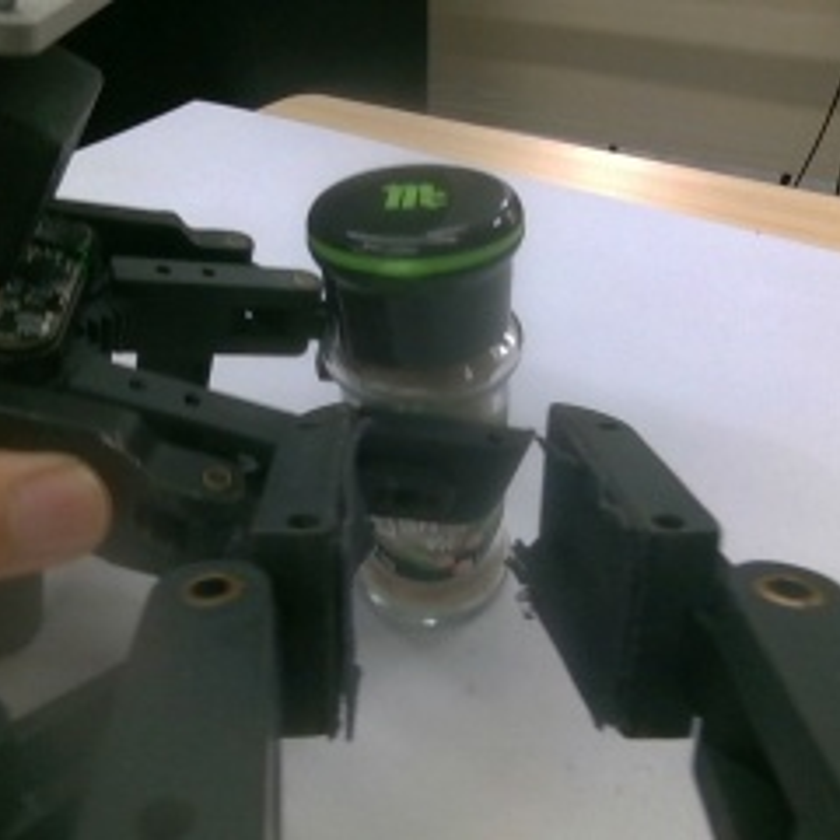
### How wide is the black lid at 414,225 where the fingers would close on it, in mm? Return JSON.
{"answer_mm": 34}

